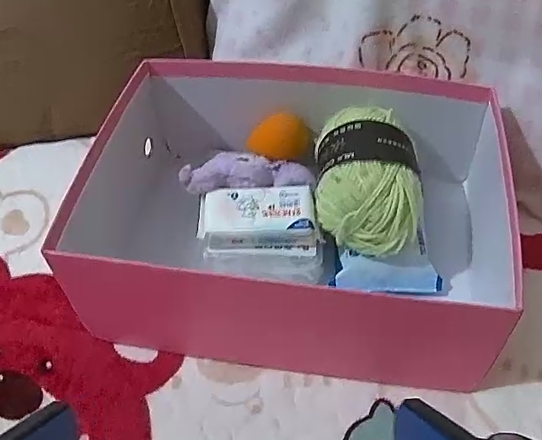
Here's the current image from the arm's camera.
[request] Tell me which of the surface at 346,376 and the purple toy seen at 237,172 sits nearer to the lens.
[reply] surface at 346,376
[request] Tell me which of the orange ball seen at 280,133 and the pink box seen at 276,317 sits nearer to the lens.
[reply] pink box
[request] Tell me which of the green yarn seen at 368,191 and the surface at 142,118 sits nearer to the lens.
[reply] green yarn seen at 368,191
[request] Tell me which of the surface at 56,252 and the white packet seen at 260,215 sits nearer to the lens.
[reply] surface at 56,252
